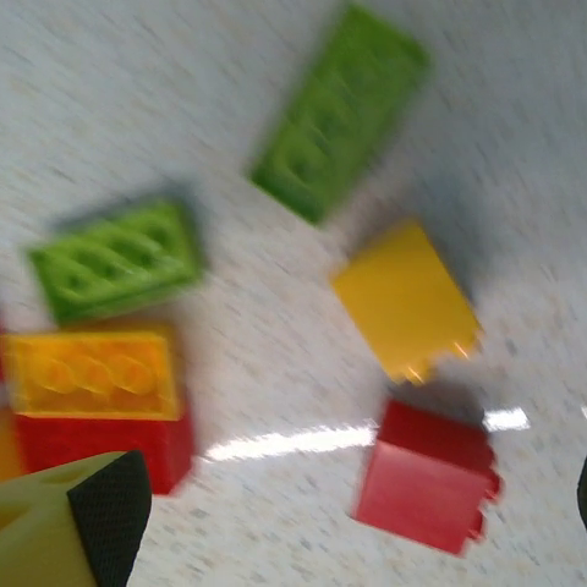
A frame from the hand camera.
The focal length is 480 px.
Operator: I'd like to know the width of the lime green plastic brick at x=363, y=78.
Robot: 0.030 meters
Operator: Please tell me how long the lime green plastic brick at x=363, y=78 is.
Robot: 0.063 meters
